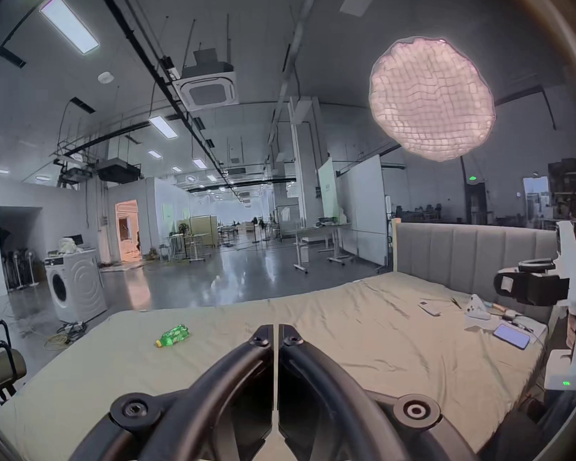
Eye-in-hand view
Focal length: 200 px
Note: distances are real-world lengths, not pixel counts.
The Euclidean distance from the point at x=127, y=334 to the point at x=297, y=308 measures 89.6 centimetres.
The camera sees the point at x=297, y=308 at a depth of 99.1 centimetres.
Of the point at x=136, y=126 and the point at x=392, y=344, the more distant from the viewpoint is the point at x=136, y=126.
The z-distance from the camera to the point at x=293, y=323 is 83.4 centimetres.
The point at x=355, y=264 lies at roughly 352.2 centimetres from the camera.
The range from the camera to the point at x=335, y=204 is 422.8 centimetres.
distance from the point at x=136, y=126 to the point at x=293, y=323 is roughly 564.8 centimetres
